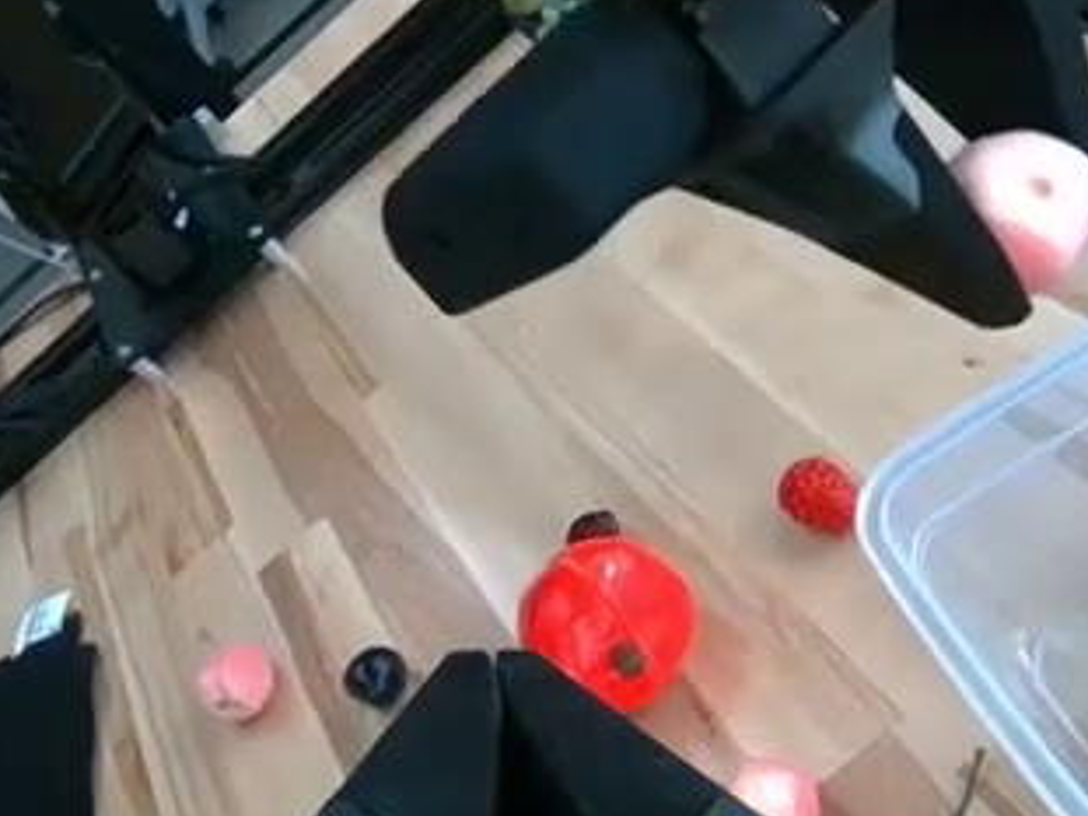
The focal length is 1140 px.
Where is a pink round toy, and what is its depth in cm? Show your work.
Pixel: (1030, 180)
Edge pixels: (1003, 135), (1077, 254)
Span in the image = √((1077 − 1003)² + (254 − 135)²) = 140 px
Physical span ≈ 2.7 cm
Depth = focal length × physical span / span in the image = 1140 × 2.7 / 140 = 22.0 cm
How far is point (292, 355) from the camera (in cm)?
63.9
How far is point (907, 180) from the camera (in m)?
0.205
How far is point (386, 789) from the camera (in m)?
0.076
